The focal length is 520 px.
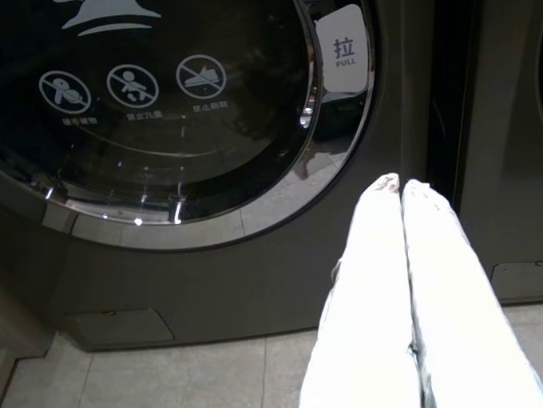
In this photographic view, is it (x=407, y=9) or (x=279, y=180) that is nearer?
(x=407, y=9)

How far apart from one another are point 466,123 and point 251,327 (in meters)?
0.533

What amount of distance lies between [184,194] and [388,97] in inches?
11.44

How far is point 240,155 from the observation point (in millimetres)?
679

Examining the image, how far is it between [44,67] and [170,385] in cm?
60.2

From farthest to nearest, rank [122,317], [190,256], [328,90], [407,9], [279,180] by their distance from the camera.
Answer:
[122,317] → [190,256] → [279,180] → [328,90] → [407,9]

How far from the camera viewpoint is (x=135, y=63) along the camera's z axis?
59.0 centimetres

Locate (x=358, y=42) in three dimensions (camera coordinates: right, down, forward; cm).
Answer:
(9.3, -17.0, 55.6)

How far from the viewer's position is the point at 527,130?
0.629 m

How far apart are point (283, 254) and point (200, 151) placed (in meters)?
0.225

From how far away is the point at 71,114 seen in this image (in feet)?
2.091

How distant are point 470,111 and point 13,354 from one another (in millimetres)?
929

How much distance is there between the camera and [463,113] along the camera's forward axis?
0.652 m

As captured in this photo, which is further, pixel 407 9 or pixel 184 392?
pixel 184 392

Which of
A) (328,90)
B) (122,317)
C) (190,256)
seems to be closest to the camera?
(328,90)

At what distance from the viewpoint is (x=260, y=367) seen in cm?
95.9

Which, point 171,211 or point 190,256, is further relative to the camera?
point 190,256

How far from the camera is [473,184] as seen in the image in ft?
2.347

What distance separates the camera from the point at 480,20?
21.69 inches

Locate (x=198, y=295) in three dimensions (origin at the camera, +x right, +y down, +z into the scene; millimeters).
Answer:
(-116, 150, 884)

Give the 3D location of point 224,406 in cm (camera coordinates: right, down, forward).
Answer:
(-8.0, 35.4, 92.4)

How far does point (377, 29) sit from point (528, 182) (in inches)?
12.71

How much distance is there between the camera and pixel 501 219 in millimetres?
755
